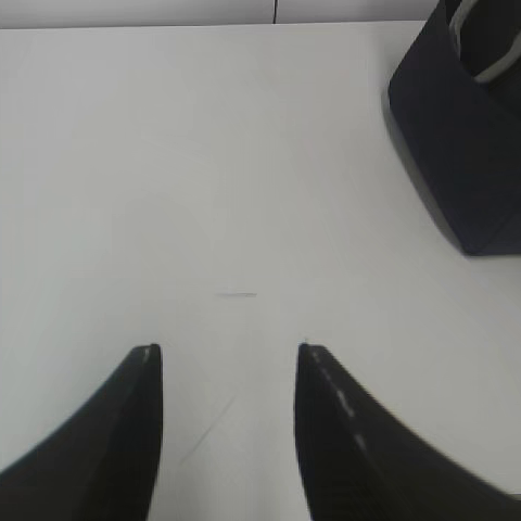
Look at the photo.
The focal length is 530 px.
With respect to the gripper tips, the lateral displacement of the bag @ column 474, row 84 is 20cm to the right.
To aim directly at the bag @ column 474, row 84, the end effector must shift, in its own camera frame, up.
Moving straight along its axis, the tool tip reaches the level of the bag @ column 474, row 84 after 33cm.
